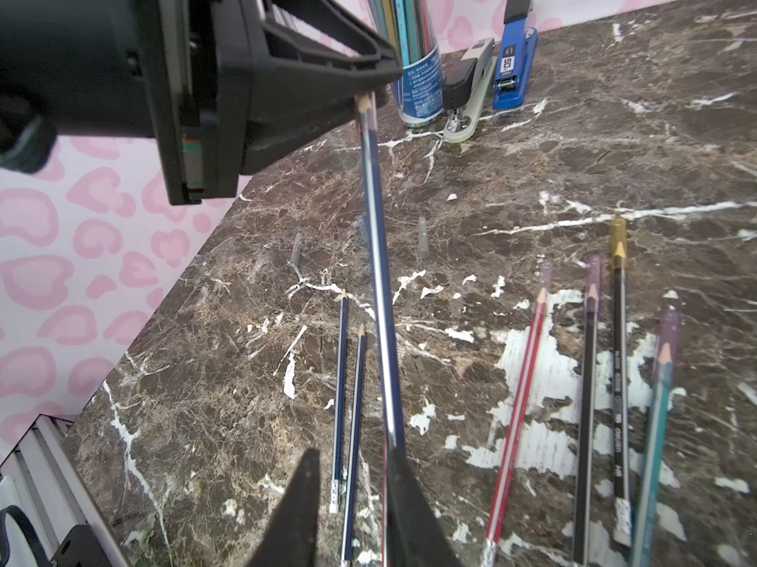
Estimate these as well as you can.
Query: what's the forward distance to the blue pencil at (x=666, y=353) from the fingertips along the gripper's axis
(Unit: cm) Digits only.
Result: 9.4
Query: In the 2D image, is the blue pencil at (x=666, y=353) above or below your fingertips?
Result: above
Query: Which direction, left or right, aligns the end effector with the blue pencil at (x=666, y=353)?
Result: right
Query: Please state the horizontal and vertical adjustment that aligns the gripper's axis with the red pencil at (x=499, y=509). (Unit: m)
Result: 0.088 right; 0.106 down
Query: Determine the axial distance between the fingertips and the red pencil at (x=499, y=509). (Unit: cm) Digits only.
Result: 5.1
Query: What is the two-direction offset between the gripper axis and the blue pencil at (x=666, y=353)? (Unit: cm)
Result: 19.1 right; 3.3 down
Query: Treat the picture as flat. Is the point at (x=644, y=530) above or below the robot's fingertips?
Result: below
